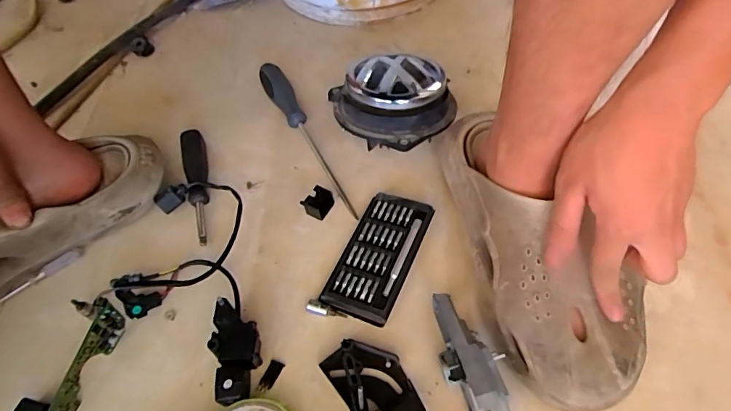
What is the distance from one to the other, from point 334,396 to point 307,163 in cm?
24.9

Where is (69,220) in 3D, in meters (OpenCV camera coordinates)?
(-0.272, 0.014, 0.427)

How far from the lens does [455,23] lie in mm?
639

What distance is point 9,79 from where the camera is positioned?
0.38m

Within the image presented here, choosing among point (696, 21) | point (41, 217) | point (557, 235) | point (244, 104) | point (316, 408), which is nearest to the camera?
point (696, 21)

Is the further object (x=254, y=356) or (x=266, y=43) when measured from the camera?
(x=266, y=43)

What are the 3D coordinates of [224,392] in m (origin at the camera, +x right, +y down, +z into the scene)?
(-0.109, 0.146, 0.352)

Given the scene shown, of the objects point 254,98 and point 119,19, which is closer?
point 254,98

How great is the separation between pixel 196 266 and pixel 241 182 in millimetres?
111

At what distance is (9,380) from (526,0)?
48.9 centimetres

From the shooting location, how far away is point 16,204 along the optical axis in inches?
15.65

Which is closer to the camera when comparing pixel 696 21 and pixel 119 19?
pixel 696 21

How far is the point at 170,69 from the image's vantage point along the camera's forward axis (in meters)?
0.63

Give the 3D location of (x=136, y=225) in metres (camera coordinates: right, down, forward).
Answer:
(-0.233, 0.021, 0.468)

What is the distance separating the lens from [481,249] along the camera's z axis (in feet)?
1.28

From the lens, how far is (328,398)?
36.3cm

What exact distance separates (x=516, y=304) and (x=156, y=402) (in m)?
0.30

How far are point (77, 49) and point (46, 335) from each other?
0.43m

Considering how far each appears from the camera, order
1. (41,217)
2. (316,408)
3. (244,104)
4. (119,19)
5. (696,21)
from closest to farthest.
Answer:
(696,21) → (316,408) → (41,217) → (244,104) → (119,19)

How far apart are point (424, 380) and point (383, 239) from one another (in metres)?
0.13

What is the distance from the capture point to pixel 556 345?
31.6 cm

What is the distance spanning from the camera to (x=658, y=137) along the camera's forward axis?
0.26 meters

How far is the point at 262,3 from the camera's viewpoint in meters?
0.68
